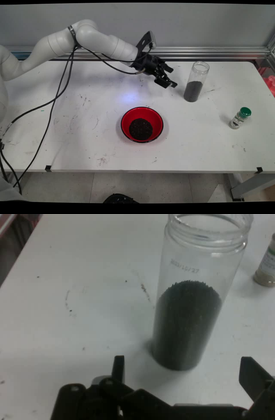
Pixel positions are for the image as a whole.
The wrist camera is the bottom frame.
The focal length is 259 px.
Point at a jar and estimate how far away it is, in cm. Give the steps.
Position in the image: (195, 296)
Edge pixels: (158, 278), (226, 295)
Span in the image = sqrt((226 - 158)^2 + (295 - 278)^2) = 70 px
Physical span ≈ 6.2 cm
Distance = focal length * physical span / span in the image = 259 * 6.2 / 70 = 22.9 cm
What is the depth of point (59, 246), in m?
0.470
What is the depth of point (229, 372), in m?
0.307
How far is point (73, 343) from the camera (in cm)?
32.8
